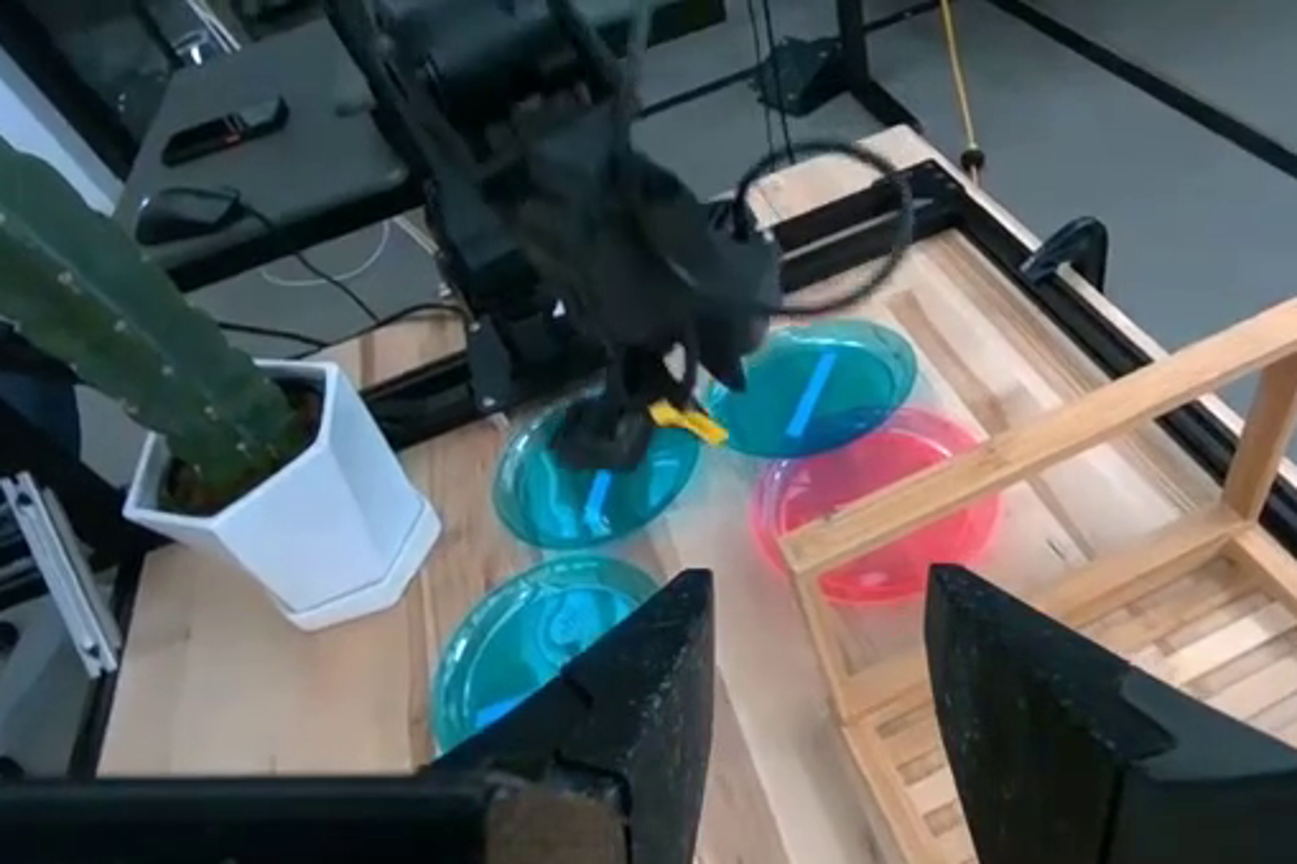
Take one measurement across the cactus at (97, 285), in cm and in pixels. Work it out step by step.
Real size ~ 6.5 cm
Opposite edges: (46, 347), (131, 246)
Size in pixels = sqrt((131 - 46)**2 + (347 - 246)**2) = 132 px
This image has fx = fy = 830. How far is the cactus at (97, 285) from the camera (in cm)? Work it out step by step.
Depth = focal length * real size / size in pixels = 830 * 6.5 / 132 = 40.9 cm
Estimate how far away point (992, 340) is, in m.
0.617
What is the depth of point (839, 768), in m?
0.437
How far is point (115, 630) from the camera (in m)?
0.613
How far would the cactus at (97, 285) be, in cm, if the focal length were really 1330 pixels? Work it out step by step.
Depth = focal length * real size / size in pixels = 1330 * 6.5 / 132 = 65.5 cm
